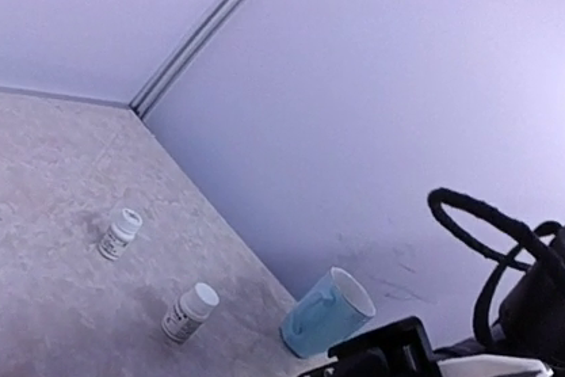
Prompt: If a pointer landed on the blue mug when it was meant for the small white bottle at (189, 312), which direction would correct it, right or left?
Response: left

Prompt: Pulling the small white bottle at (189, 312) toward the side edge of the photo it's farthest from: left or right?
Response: right

